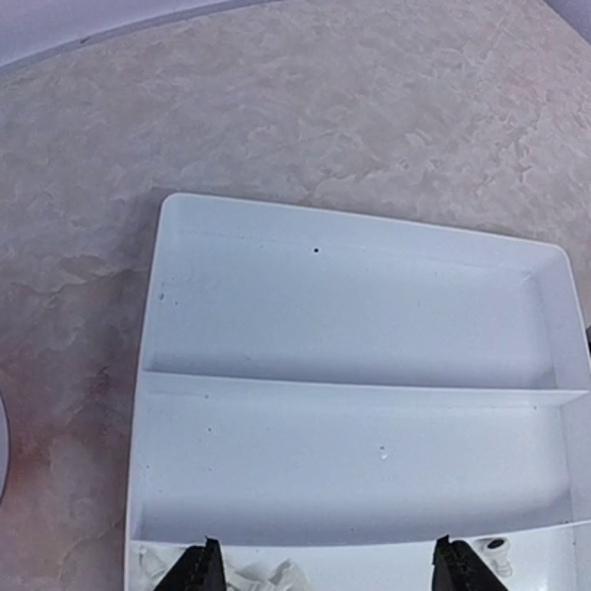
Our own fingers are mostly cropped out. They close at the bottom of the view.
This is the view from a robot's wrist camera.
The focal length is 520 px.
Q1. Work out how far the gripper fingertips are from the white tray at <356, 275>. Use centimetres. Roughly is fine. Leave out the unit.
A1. 24

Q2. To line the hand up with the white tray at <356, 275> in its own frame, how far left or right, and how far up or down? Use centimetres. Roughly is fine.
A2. right 2, down 3

